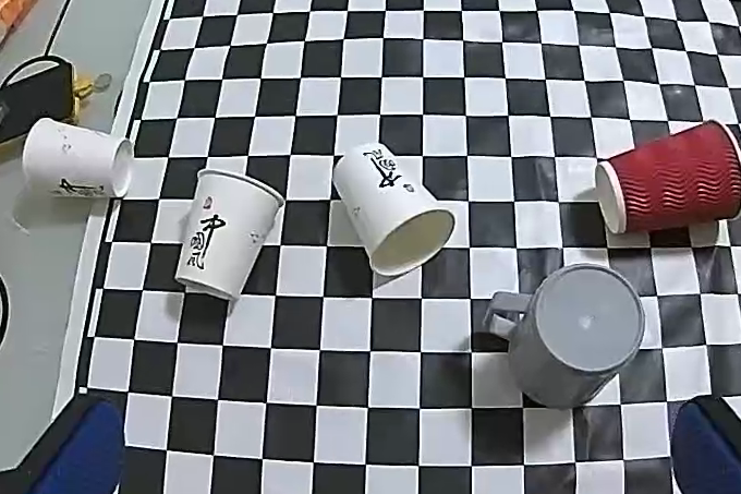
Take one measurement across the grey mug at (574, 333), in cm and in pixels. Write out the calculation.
True size ≈ 7.9 cm
Edges: (546, 278), (602, 386)
Size in the image = √((602 - 546)² + (386 - 278)²) = 122 px
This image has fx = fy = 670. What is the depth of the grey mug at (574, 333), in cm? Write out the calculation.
Depth = focal length · true size / size in the image = 670 · 7.9 / 122 = 43.4 cm
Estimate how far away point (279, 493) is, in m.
0.459
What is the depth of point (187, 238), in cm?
50.2
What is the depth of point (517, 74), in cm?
62.5
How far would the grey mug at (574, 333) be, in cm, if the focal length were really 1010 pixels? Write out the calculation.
Depth = focal length · true size / size in the image = 1010 · 7.9 / 122 = 65.4 cm
